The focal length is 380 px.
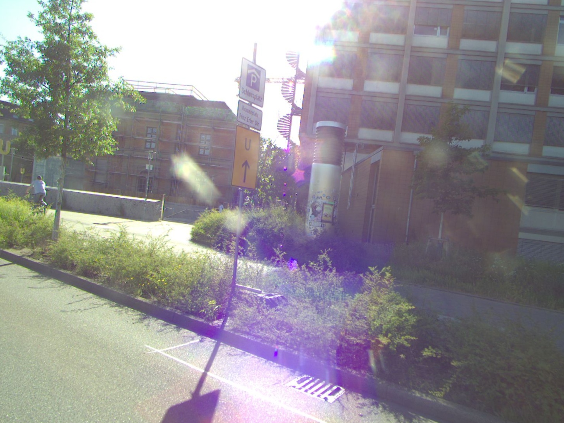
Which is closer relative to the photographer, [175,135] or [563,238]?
[563,238]

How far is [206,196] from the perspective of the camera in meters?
43.5

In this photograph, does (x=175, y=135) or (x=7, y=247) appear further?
(x=175, y=135)

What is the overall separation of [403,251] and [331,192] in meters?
4.52

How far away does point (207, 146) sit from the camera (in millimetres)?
42718

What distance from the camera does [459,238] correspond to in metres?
17.6

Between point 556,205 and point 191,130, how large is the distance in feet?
119

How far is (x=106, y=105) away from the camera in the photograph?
347 inches

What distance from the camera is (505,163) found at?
1741 centimetres

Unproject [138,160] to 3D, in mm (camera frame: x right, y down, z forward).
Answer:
(-16319, -5594, 43863)

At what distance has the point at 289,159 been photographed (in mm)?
25346

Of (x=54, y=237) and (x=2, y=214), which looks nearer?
(x=54, y=237)

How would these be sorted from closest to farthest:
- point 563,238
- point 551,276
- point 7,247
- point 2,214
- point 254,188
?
1. point 254,188
2. point 7,247
3. point 551,276
4. point 2,214
5. point 563,238

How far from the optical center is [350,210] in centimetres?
2567

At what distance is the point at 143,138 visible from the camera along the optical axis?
42.9m

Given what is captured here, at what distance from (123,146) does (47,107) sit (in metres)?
39.0

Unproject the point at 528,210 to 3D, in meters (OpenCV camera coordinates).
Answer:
(11.12, -0.03, 17.42)

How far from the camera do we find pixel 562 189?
17.2 m

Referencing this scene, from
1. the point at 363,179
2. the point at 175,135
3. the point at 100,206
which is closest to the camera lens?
the point at 363,179

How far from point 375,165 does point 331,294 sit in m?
16.3

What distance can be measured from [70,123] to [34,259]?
2.92m

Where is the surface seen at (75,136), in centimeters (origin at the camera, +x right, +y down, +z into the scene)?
(-471, -164, 882)

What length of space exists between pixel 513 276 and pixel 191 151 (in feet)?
127
